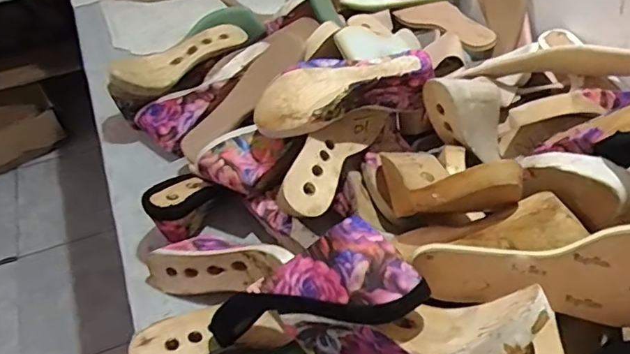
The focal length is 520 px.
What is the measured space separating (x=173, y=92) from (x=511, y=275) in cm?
58.7

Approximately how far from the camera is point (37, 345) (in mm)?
1440

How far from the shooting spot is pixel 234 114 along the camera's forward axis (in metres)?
0.768

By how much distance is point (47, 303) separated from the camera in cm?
151.3

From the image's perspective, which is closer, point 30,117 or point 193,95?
point 193,95

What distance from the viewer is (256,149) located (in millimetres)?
700

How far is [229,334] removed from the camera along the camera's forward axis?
56.3cm

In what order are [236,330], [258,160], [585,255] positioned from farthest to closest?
[258,160]
[236,330]
[585,255]

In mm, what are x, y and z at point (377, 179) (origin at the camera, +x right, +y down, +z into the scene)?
(82, 4, 690)

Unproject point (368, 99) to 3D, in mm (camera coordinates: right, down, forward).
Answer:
(67, -98, 663)

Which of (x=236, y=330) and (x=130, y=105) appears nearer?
(x=236, y=330)

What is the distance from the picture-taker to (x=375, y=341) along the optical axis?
1.462 ft

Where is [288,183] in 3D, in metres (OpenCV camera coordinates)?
(-0.030, 0.008, 0.597)

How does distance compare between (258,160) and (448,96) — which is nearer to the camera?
(448,96)

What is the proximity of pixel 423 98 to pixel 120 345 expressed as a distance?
1.121 m

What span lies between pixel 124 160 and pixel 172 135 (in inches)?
3.70

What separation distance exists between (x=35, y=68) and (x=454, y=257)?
1.829m

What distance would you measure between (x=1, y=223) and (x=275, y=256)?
4.744 feet

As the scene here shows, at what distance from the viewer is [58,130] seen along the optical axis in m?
1.845

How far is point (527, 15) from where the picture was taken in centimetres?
80.4

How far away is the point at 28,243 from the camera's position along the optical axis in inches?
63.85

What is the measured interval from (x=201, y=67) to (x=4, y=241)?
117.4cm

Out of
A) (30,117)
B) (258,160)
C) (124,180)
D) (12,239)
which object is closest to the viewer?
(258,160)
